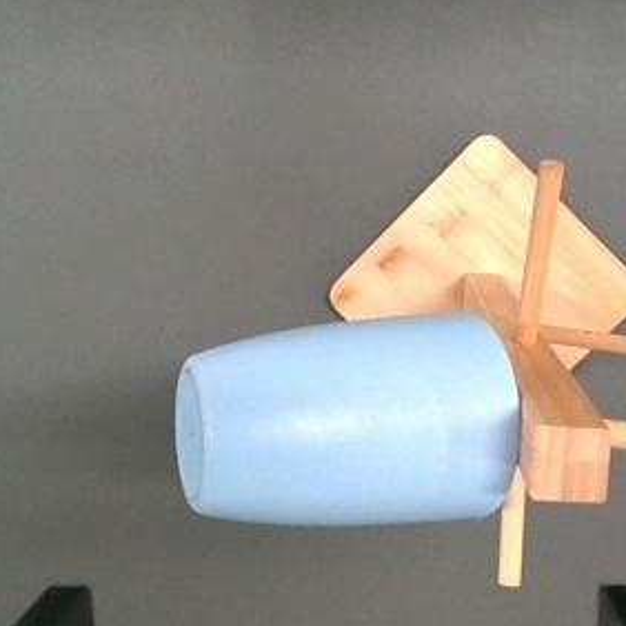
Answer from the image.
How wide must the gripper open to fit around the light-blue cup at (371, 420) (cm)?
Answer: I'd say 6.6 cm.
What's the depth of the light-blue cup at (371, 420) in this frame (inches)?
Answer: 10.7 in, roughly.
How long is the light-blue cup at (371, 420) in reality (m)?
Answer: Somewhere around 0.113 m.
